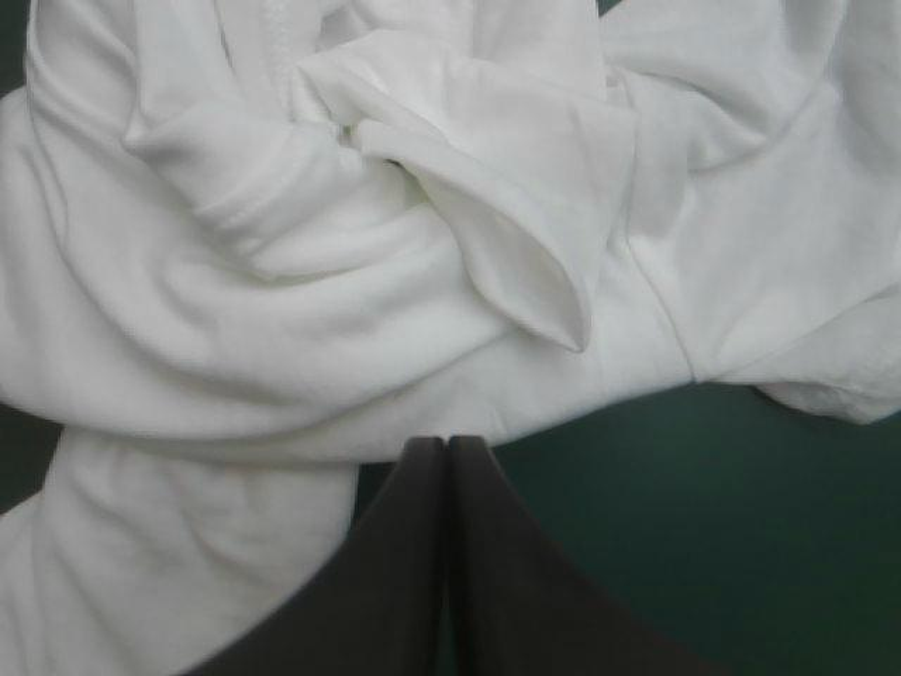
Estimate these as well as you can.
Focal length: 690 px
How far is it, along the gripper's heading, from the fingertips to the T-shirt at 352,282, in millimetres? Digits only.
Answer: 58
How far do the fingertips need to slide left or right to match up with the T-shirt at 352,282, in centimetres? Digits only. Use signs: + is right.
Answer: -2.3
